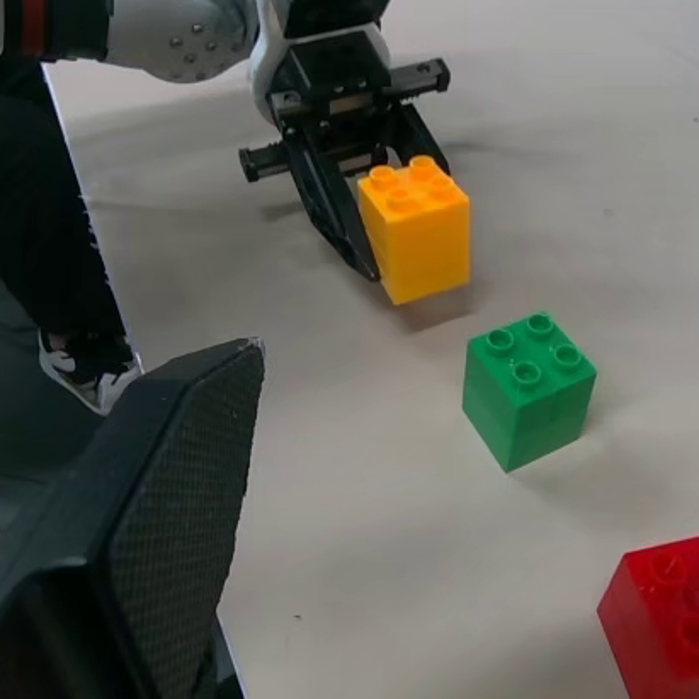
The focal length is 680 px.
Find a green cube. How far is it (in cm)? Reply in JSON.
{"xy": [529, 383], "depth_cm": 20.4}
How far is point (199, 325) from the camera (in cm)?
26.8
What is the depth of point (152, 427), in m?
0.067
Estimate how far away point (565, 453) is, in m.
0.227
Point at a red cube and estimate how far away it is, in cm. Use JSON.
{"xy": [696, 630], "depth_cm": 15.5}
